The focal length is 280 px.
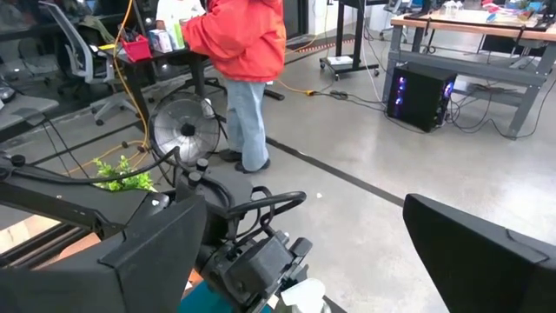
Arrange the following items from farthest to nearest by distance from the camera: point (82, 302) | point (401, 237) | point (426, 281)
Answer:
point (401, 237)
point (426, 281)
point (82, 302)

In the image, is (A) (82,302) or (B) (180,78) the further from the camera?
(B) (180,78)

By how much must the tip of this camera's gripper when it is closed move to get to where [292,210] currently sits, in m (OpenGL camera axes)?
(0.045, -0.338, -1.749)

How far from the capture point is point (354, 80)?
358.9 cm

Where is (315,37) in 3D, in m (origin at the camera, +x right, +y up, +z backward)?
(0.593, 2.219, -5.236)

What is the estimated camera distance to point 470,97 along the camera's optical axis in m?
2.760

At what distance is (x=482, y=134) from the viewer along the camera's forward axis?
246.4cm

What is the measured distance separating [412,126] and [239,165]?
1.651 meters

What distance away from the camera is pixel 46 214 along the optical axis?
12.44 inches

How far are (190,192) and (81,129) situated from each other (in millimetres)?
3341

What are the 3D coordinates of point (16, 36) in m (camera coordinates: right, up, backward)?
(-2.644, 1.183, -2.758)

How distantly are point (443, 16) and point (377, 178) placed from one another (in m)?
1.524

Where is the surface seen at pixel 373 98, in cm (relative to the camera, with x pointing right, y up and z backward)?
(100.8, 65.0, -314.8)

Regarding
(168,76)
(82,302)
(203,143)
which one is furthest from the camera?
(168,76)

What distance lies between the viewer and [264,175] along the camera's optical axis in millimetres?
2165

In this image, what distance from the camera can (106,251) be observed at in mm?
63

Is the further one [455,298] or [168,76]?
[168,76]

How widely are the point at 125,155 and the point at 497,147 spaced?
316.6cm

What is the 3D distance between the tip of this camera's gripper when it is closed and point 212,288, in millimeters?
265

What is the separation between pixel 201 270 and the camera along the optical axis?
319 millimetres

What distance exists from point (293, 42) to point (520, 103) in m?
3.754

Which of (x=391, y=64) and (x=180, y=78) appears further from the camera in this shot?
(x=180, y=78)

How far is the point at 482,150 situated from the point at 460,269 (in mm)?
2696

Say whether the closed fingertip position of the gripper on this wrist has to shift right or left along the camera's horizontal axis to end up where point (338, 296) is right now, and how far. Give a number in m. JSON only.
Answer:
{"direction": "right", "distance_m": 0.257}

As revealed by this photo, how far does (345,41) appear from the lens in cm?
407.2

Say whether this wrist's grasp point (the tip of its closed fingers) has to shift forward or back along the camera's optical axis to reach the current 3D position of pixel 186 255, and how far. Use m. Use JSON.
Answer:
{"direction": "back", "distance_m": 0.021}

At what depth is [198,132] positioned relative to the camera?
7.287 feet
